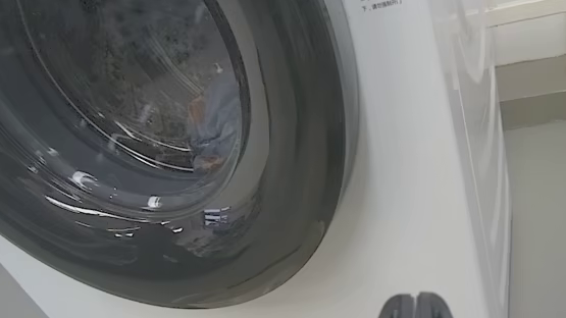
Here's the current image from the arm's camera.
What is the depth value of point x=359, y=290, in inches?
I'd estimate 18.4 in.
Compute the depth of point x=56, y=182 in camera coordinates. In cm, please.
I'd say 53.3 cm.
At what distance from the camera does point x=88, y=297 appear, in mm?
It's roughly 628 mm from the lens.
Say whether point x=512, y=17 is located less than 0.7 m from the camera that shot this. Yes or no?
No.
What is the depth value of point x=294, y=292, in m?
0.501 m from the camera.
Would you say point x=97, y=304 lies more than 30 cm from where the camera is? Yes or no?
Yes.
